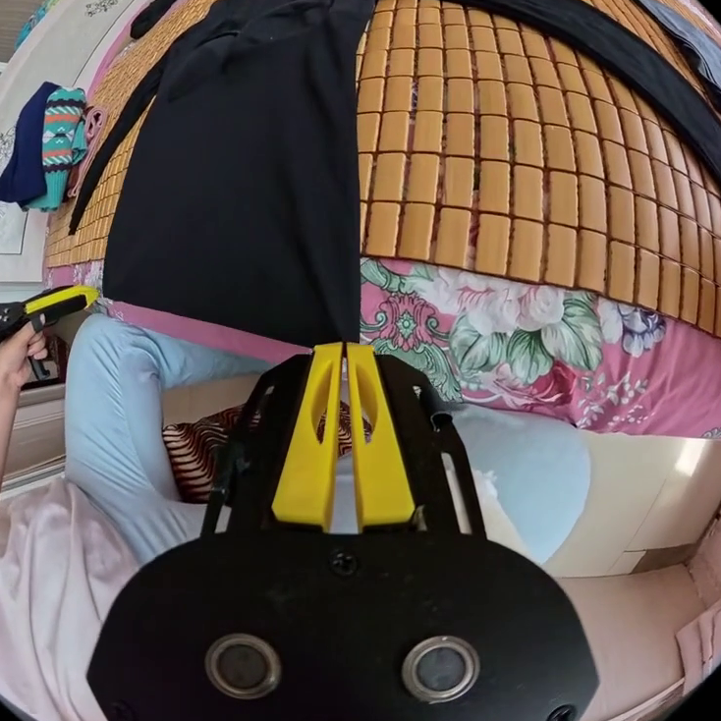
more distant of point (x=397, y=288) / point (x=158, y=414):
point (x=158, y=414)
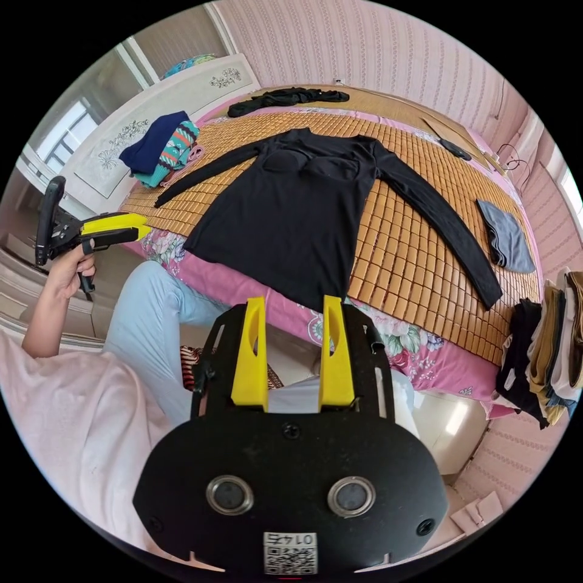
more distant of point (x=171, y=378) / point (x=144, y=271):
point (x=144, y=271)
